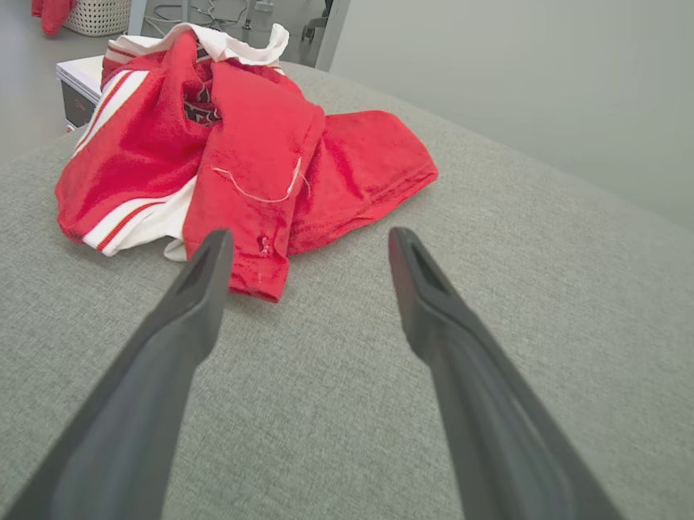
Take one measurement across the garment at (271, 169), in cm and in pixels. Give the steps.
Physical span ≈ 19.0 cm
Opposite edges: (100, 106), (389, 213)
Span in pixels = √((389 - 100)² + (213 - 106)²) = 308 px
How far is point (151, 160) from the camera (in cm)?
23.6
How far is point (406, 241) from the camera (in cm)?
9.6
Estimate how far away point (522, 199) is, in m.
0.33
